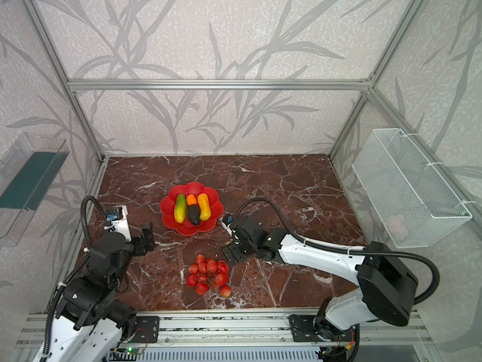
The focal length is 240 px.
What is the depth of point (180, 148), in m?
1.252
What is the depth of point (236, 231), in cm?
68.5
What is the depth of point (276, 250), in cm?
59.3
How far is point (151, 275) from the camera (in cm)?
86.3
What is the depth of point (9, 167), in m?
0.708
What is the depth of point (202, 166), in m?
1.194
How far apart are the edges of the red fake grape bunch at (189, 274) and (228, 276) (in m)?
0.144
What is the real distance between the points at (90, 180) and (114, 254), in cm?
80.6
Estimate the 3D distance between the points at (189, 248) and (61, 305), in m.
0.513
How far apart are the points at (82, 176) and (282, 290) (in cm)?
96.6
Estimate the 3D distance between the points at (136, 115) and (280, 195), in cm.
73.8
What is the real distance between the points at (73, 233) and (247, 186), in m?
0.776
